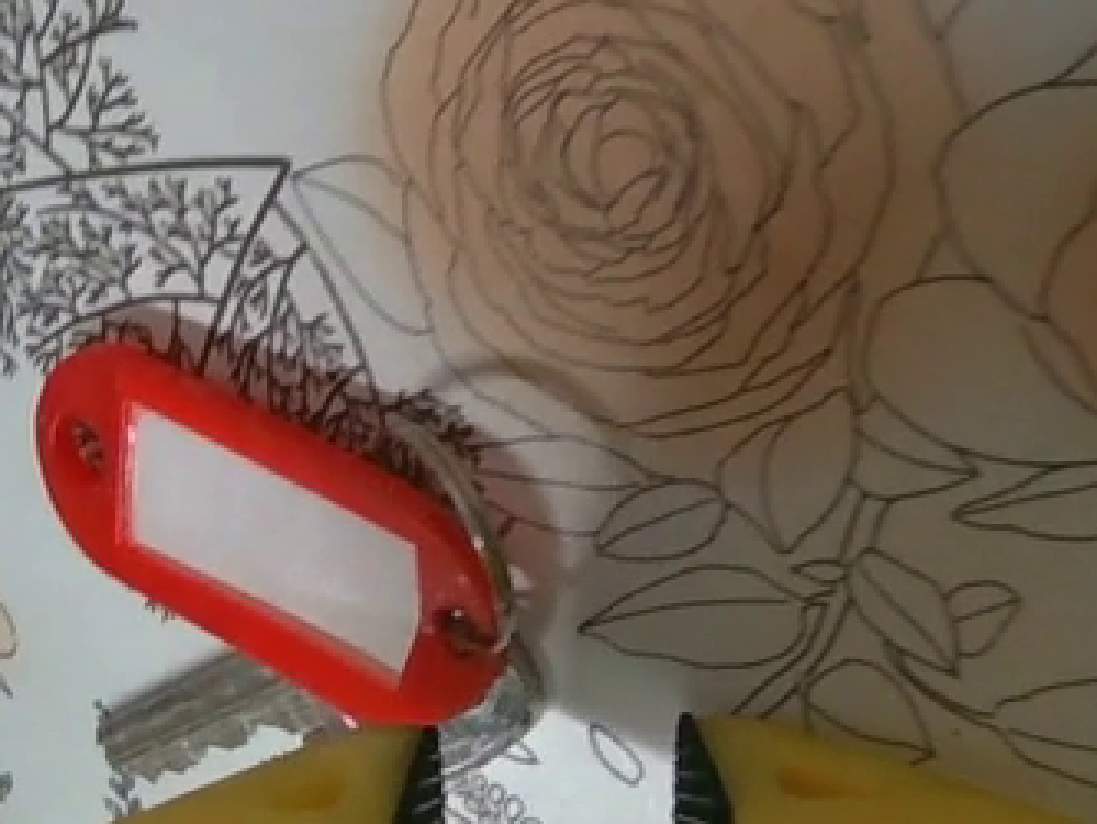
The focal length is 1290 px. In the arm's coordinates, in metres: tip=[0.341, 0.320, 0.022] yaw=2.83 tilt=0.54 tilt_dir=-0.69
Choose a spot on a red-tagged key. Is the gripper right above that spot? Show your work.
Red-tagged key: at (275, 538)
Where the gripper would land: (602, 730)
Gap right in the image ≈ -0.028 m
Gap up in the image ≈ 0.012 m
Image right, in the arm's axes = (cos(yaw), sin(yaw)) = (cos(2.83), sin(2.83)) = (-0.952, 0.307)
Image up, in the arm's axes = (-sin(yaw), cos(yaw)) = (-0.307, -0.952)
Move = gap right * image right + gap up * image up = -0.028 * (-0.952, 0.307) + 0.012 * (-0.307, -0.952) = (0.023, -0.020) m
New position = tip + move = (0.341, 0.320) + (0.023, -0.020) = (0.364, 0.300) m
Distance to move = sqrt(0.023^2 + (-0.020)^2) = 0.030 m
Lined up (within 0.02 m)? 0.030 >= 0.02, so no
